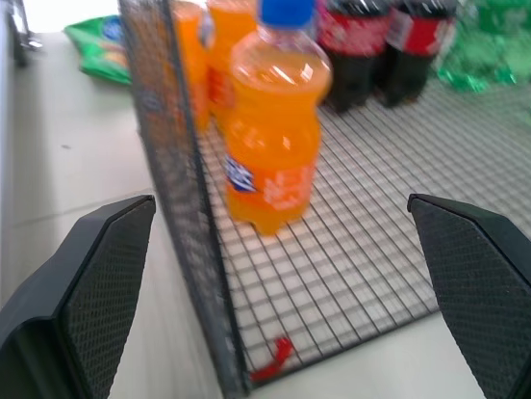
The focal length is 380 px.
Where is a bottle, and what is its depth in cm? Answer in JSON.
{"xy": [281, 73], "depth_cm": 20.3}
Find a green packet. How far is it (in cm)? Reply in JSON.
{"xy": [97, 38], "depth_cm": 43.5}
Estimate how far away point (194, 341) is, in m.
0.213
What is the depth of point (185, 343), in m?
0.213
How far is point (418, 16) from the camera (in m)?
0.337
